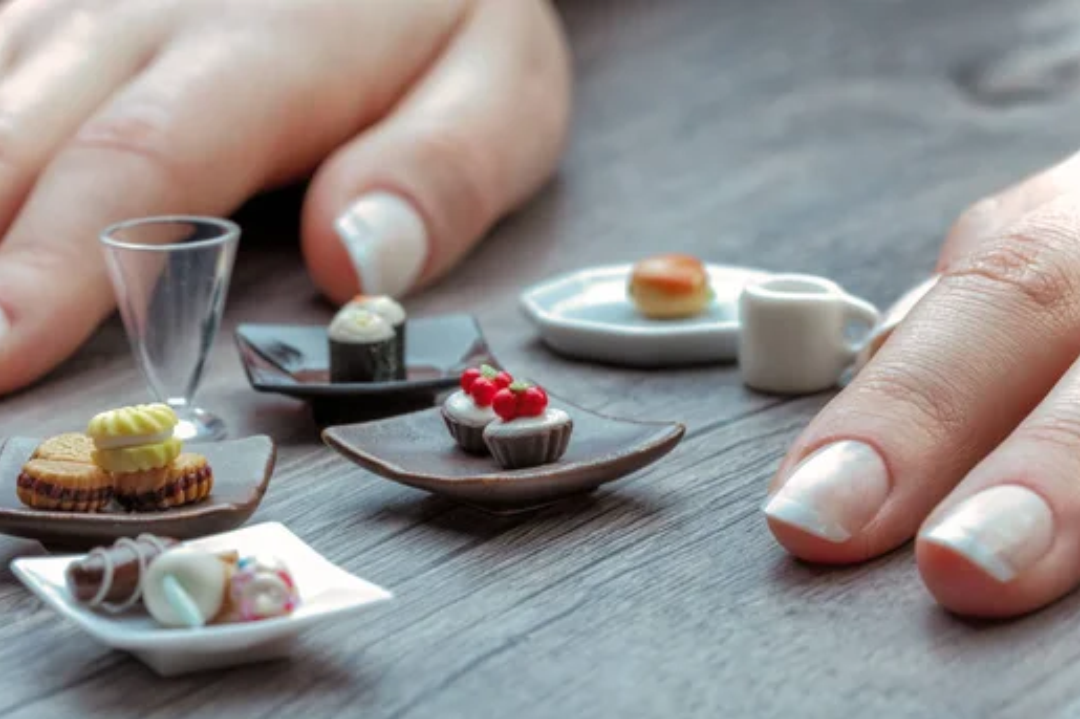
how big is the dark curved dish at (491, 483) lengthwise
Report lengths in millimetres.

37 millimeters

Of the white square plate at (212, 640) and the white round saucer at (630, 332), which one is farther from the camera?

The white round saucer

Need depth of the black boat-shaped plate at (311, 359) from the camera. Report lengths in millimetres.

337 millimeters

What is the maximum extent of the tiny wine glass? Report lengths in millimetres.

27 millimeters

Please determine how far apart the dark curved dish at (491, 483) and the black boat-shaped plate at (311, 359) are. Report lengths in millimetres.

61 millimeters

